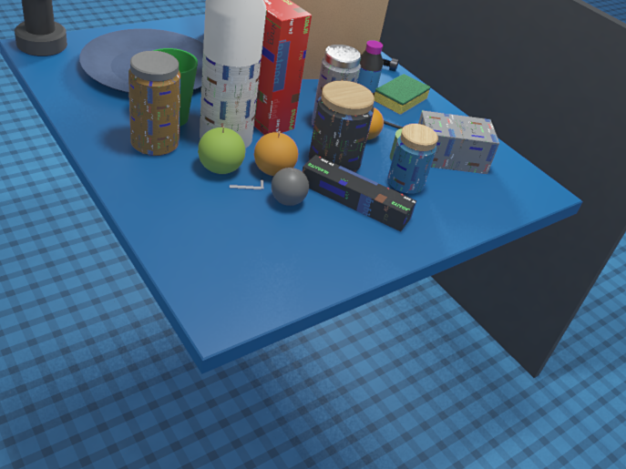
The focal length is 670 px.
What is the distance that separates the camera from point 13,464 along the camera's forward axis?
1.302 metres

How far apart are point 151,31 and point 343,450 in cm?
95.1

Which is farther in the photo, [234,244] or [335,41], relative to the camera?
[335,41]

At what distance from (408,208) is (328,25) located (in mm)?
450

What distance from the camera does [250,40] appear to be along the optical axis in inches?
38.26

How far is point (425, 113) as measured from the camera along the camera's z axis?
1.151m

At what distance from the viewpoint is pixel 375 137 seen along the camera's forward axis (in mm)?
1192

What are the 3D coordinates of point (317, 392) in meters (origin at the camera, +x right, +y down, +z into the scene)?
(0.011, 0.360, 1.527)

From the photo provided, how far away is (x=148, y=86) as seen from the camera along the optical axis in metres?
0.968

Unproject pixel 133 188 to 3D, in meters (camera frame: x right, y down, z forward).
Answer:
(-0.265, -0.069, 0.990)

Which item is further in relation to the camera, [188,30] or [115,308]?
[115,308]

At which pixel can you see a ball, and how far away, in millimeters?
(290, 186), 974 millimeters

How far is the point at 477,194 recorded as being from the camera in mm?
1109

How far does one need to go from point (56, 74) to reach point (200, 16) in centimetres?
38.5

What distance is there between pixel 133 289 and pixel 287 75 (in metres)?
0.823

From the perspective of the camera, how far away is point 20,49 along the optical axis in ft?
4.015

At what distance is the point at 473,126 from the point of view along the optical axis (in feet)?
3.750

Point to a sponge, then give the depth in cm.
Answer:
(401, 94), 127.1 cm

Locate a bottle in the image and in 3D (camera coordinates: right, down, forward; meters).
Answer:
[371,66], at (0.108, -0.313, 1.236)

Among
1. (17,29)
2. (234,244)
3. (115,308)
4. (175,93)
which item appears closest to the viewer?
(234,244)
